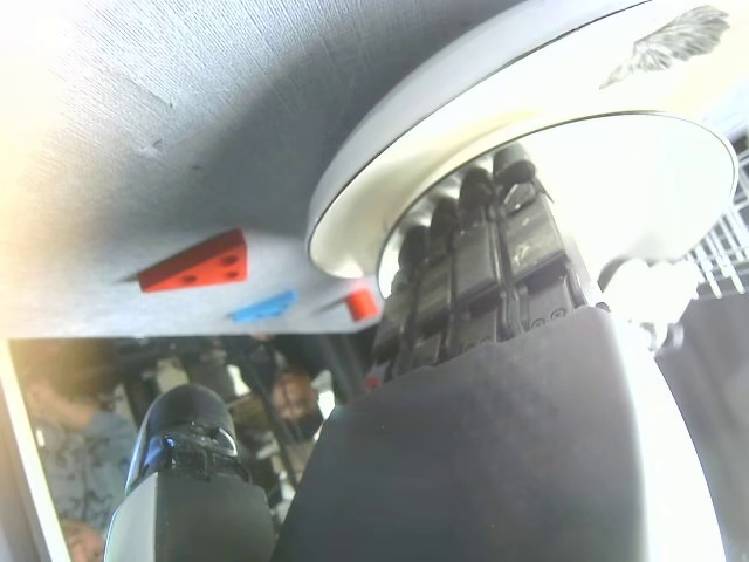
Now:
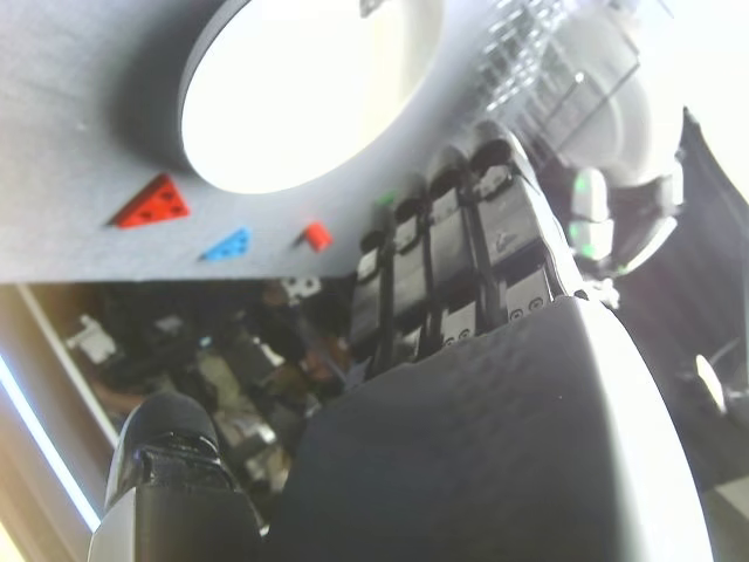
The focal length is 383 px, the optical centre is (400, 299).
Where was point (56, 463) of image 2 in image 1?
out of view
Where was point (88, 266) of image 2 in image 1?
[77, 322]
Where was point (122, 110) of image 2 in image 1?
[219, 146]
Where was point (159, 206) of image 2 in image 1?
[210, 270]
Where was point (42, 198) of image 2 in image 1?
[34, 244]
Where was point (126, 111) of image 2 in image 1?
[225, 149]
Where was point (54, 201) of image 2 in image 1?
[53, 250]
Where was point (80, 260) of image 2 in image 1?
[68, 316]
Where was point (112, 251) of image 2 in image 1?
[120, 308]
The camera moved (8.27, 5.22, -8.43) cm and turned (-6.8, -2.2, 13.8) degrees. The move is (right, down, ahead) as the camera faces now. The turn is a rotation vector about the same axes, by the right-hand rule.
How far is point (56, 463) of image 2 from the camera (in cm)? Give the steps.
Same point in image 1: out of view, so can't triangulate
Depth ≈ 40.9 cm
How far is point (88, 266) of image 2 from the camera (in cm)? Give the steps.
Same point in image 1: (77, 322)
Lens distortion: small
Corrected for the turn = (77, 322) rotated by (6.8, 2.2, -13.8) degrees = (113, 349)
Disparity in y = 349 - 266 = 83 px
Pixels from centre = 349 - 299 = 50 px
Depth = (focal length · move down - pixels from centre · move ahead) / disparity = (383 · 5.22 - 50 · (-8.43)) / 83 = (1999.26 - (-421.5)) / 83 = 2420.76 / 83 = 29.2 cm
